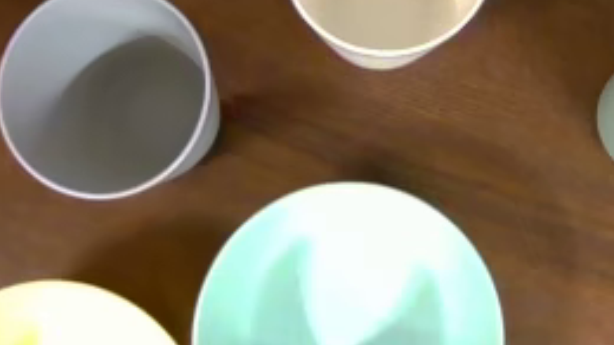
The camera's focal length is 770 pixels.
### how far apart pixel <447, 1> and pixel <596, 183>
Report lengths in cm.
Best guess: 10.8 cm.

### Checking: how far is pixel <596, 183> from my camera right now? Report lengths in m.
I'd estimate 0.346 m.

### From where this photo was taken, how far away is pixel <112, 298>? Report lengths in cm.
Pixel <112, 298> sits about 31.2 cm away.

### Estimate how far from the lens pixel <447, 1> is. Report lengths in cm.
34.4 cm or so.

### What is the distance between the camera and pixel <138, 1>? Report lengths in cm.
The depth is 28.5 cm.

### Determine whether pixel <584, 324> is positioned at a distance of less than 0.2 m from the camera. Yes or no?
No.

